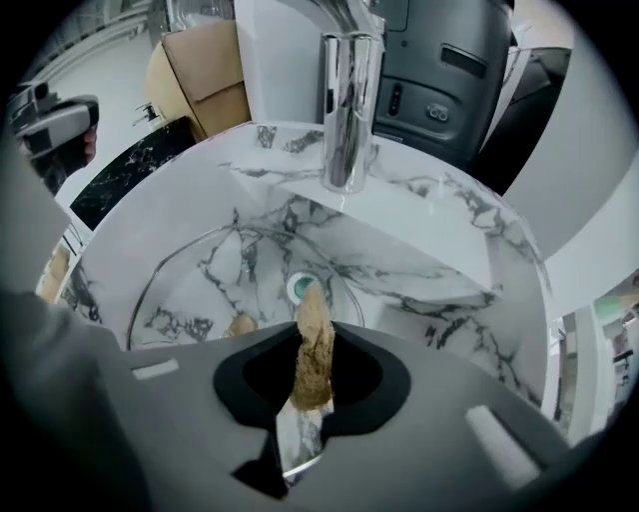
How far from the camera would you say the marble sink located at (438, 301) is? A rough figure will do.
Looks like 14 cm.
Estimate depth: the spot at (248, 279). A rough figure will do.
23 cm or so.
